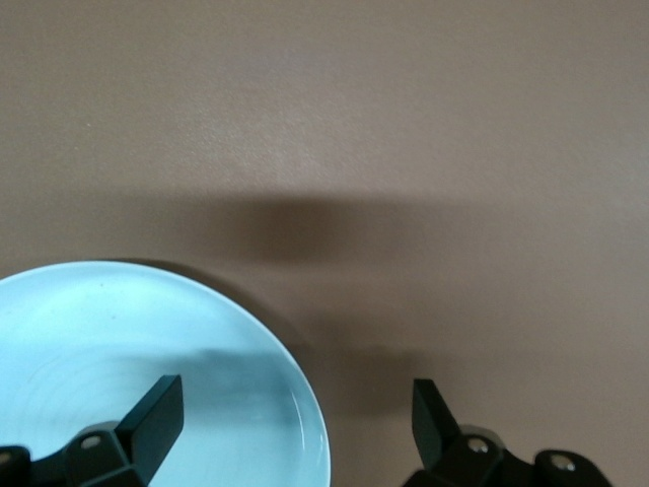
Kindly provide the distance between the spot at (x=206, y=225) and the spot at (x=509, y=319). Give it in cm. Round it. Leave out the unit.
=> 14
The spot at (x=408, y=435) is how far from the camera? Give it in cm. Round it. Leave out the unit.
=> 19
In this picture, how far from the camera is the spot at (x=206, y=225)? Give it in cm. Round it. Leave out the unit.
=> 17
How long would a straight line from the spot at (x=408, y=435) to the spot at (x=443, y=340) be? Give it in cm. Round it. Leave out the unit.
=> 5
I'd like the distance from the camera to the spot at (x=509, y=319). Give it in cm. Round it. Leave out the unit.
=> 18
